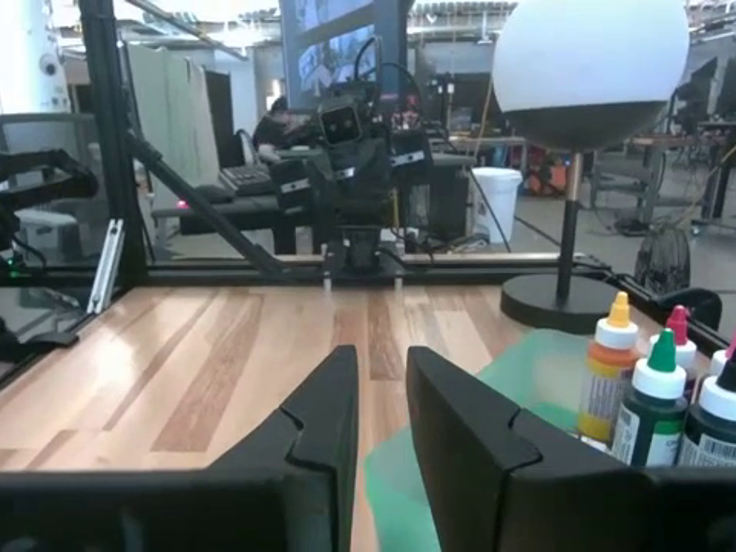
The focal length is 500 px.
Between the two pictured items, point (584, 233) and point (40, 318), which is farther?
point (584, 233)

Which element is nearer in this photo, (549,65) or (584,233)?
(549,65)

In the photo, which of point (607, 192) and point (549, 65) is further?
point (607, 192)

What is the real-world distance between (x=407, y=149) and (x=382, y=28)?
0.560 meters

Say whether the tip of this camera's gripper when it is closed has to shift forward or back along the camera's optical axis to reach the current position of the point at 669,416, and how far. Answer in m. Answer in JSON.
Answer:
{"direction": "forward", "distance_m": 0.206}

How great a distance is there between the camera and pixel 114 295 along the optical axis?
716mm

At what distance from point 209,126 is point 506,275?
4102 mm

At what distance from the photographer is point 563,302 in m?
0.629

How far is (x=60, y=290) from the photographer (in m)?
0.785

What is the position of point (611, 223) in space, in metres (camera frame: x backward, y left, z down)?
(-5.075, -2.387, -0.522)

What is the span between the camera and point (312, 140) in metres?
0.613

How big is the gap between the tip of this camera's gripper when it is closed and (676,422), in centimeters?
28.8

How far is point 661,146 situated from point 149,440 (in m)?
5.508

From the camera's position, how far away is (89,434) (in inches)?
15.76

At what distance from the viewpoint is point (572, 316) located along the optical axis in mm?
601

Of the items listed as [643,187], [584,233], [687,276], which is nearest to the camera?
[687,276]

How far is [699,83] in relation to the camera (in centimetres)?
455.7

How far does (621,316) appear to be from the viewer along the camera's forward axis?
38.1 centimetres

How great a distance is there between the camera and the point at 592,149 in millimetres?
589

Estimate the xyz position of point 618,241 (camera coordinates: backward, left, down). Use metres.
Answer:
(-4.465, -2.165, -0.299)

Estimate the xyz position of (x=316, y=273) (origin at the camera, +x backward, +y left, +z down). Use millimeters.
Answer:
(-772, 81, -4)

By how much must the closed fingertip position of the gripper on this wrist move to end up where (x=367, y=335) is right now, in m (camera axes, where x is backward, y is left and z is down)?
(-0.490, 0.005, 0.052)

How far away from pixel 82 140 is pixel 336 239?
1700 mm

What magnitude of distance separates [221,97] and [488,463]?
4788 mm

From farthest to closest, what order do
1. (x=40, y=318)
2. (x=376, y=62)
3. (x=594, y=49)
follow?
(x=376, y=62)
(x=40, y=318)
(x=594, y=49)

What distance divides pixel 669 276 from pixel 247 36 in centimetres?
366.6

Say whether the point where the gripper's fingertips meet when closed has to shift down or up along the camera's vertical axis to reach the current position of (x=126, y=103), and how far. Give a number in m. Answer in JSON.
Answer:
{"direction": "up", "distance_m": 0.270}
